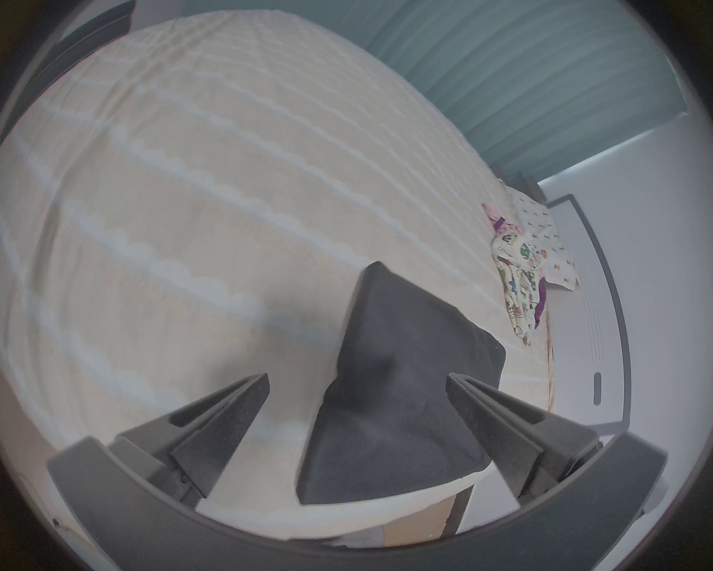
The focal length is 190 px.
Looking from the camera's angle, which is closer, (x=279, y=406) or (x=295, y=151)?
(x=279, y=406)

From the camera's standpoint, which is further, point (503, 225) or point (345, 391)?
point (503, 225)

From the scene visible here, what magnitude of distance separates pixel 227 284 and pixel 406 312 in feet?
0.499

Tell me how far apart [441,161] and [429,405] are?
0.531 meters

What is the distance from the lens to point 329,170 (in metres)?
0.198

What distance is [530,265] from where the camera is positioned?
41.6 cm

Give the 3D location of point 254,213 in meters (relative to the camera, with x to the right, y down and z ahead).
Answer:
(-0.083, -0.059, 0.142)

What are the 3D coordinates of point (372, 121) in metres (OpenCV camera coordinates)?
(0.032, -0.306, 0.290)

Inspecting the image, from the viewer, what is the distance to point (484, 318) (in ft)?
1.042

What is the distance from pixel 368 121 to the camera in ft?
0.930

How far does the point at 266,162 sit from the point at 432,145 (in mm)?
473

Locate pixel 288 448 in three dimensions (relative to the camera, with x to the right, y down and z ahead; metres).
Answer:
(-0.049, 0.117, 0.109)

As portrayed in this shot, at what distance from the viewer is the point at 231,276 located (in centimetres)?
12.2

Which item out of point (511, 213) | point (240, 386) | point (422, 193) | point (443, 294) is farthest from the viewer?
point (511, 213)

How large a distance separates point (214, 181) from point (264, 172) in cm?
4.7

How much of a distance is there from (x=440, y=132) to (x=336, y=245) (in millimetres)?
710

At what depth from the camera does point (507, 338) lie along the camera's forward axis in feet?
1.231

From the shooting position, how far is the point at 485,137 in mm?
1028

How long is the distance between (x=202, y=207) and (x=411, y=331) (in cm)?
20.8

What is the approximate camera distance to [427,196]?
309mm

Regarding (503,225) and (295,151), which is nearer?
(295,151)

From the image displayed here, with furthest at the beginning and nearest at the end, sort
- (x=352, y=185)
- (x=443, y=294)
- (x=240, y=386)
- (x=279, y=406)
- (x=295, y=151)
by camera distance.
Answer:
(x=443, y=294)
(x=352, y=185)
(x=295, y=151)
(x=279, y=406)
(x=240, y=386)

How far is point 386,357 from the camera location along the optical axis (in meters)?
0.155
